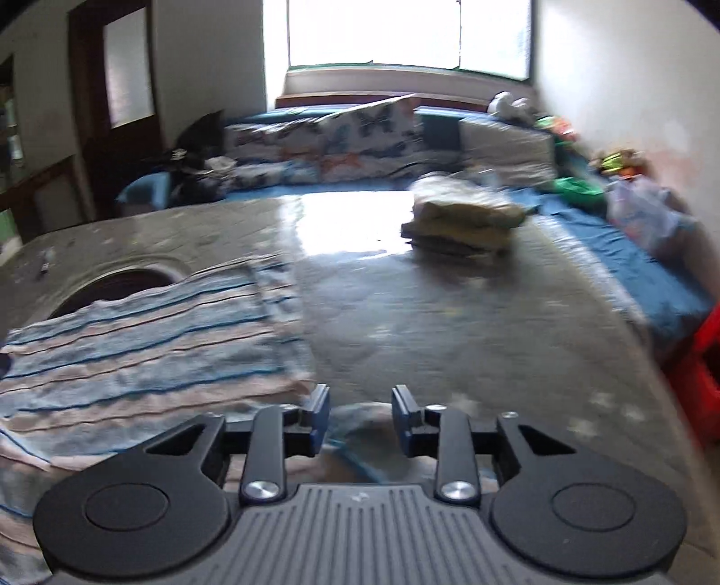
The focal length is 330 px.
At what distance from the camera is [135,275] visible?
0.335m

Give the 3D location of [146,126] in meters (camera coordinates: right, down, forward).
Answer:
(-1.576, -1.360, 1.784)

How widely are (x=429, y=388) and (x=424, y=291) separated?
11.0cm

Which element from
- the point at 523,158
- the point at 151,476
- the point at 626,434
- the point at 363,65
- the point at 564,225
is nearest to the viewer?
the point at 151,476

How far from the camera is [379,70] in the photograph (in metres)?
2.056

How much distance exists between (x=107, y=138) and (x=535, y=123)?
10.386 ft

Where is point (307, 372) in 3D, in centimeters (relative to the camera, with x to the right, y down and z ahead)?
(-3.7, 4.2, 22.6)

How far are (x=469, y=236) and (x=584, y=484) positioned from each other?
35.9 centimetres

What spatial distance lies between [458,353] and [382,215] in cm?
24.4

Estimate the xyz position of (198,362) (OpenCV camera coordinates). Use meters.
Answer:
(-0.124, 0.039, 0.231)

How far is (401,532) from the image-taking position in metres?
0.044

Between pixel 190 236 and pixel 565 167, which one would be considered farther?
pixel 565 167

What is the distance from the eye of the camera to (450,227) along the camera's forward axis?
38.5 cm

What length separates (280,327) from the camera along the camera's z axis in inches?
10.22

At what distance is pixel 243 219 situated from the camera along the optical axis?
0.426 metres

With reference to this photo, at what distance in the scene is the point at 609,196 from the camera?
4.106 ft

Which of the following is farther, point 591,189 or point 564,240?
point 591,189

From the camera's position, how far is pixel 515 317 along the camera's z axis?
0.278 meters

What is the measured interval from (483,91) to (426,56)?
553 mm

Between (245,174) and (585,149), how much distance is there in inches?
84.25

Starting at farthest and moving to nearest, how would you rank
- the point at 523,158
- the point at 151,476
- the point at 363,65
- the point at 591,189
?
the point at 363,65 → the point at 523,158 → the point at 591,189 → the point at 151,476

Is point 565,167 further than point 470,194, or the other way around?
point 565,167

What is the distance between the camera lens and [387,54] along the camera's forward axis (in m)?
2.108
